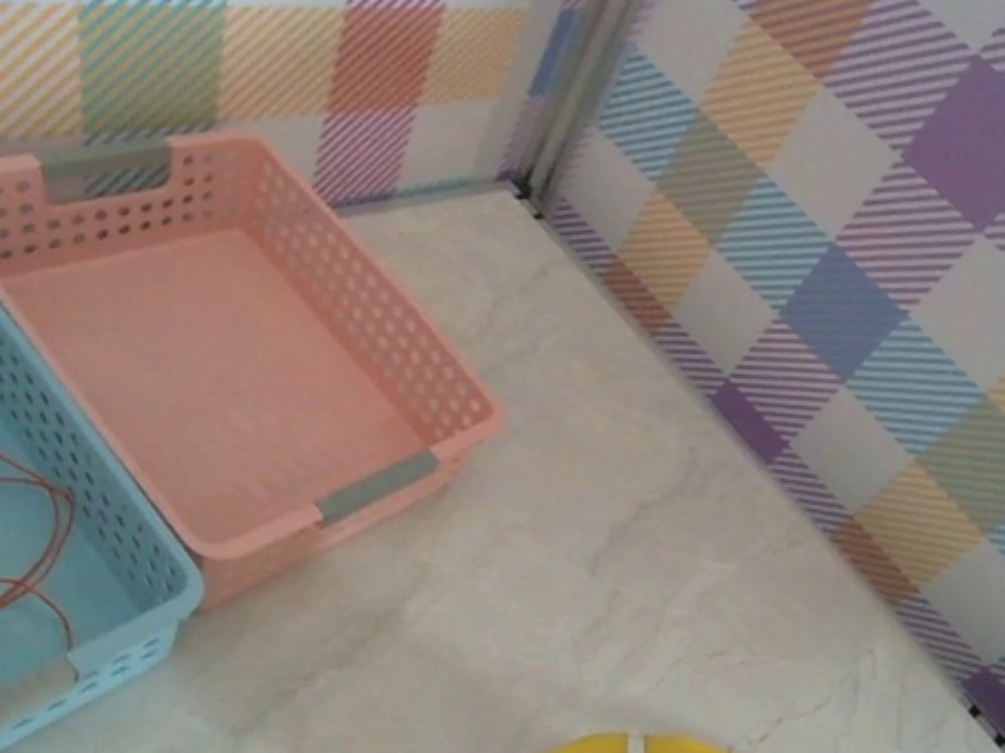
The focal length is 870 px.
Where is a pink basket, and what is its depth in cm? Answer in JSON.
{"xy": [277, 393], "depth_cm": 58.8}
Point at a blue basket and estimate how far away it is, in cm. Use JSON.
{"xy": [125, 585], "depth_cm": 46.7}
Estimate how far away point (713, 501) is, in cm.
71.3
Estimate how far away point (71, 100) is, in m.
0.532
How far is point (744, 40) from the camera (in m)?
0.718
